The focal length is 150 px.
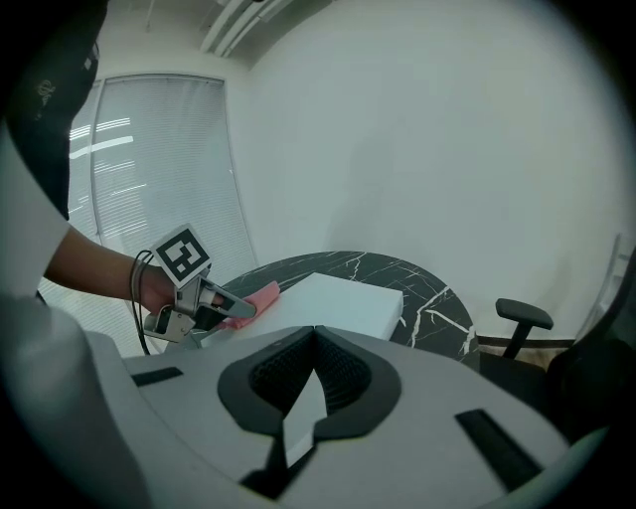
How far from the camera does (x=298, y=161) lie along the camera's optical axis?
0.871 m

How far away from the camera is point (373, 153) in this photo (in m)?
0.672

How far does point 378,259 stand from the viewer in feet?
1.863

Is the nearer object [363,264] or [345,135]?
[363,264]

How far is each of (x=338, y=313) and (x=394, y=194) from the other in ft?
2.308

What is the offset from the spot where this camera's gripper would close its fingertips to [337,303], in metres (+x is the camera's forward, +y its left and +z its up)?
(0.174, -0.044, -0.046)

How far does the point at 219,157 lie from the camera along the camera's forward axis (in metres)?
1.013

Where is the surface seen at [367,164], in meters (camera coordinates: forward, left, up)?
(0.708, -0.260, 0.469)

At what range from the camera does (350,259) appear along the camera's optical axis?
2.024 ft

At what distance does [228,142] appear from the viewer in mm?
1035

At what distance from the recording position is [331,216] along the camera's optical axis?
908 mm

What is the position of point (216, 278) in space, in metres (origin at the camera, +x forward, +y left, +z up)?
(1.126, 0.868, -0.222)

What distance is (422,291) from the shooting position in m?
0.336

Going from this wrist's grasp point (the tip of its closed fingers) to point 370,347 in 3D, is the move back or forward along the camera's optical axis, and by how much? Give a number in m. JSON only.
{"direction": "back", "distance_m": 0.036}

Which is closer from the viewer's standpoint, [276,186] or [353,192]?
[353,192]

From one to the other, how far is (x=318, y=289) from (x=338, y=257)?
0.339 metres

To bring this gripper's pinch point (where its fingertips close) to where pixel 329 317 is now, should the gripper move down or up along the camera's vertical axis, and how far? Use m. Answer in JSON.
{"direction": "down", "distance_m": 0.060}

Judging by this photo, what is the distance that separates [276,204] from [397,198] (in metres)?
0.812

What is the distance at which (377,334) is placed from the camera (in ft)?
0.638

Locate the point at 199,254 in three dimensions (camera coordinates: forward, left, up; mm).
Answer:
(171, 159, -3)

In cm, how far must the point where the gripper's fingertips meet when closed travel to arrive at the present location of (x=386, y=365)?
6.4

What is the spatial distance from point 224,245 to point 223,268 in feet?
0.680

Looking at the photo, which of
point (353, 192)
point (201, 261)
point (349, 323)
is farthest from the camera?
point (353, 192)

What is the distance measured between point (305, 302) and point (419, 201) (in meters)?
0.735

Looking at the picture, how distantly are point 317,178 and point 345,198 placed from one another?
0.705 ft

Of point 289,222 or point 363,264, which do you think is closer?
point 363,264

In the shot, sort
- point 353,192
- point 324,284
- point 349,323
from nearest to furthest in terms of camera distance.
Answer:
point 349,323 < point 324,284 < point 353,192
